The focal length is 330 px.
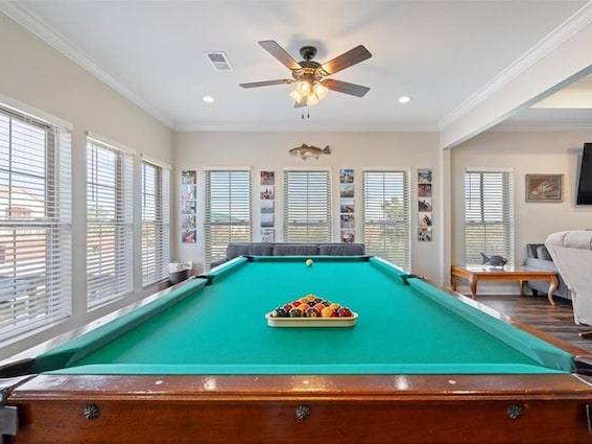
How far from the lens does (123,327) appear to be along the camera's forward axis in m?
1.14

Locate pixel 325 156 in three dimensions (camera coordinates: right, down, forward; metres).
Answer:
(0.49, -1.10, 5.46)

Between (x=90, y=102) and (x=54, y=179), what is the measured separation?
36.7 inches

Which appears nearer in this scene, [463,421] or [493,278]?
[463,421]

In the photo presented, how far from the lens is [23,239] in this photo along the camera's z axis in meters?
2.57

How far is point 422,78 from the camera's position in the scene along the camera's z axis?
3614 millimetres

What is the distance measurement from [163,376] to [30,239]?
2600 mm

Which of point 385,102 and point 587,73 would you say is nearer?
point 587,73

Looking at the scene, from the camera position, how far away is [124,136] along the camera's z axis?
4007 mm

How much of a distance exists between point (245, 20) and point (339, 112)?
7.97 feet

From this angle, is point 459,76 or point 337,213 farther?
point 337,213

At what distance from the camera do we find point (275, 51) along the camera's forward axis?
7.83 ft

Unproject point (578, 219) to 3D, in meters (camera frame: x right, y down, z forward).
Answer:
(4.71, -0.03, 5.33)

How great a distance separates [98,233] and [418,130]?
4.83 meters

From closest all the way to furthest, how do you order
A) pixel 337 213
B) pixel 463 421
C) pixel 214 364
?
pixel 463 421 < pixel 214 364 < pixel 337 213

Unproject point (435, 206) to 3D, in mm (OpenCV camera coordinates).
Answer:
(2339, -261, 5399)

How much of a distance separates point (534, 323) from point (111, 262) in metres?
4.93

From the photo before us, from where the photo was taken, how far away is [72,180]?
10.2 ft

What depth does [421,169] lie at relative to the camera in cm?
541

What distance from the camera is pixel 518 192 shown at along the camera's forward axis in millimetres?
5388

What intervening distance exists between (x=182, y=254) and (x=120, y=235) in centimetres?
164

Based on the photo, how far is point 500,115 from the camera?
365 cm

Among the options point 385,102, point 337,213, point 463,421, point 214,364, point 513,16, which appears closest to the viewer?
point 463,421
